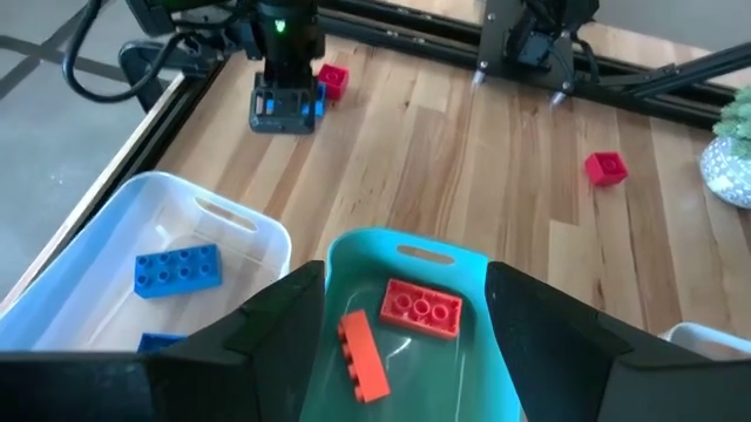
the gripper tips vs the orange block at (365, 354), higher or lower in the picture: higher
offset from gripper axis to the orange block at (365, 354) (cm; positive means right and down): (-2.0, 13.9)
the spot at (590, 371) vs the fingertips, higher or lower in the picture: lower
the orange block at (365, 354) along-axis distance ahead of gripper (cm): 13.3
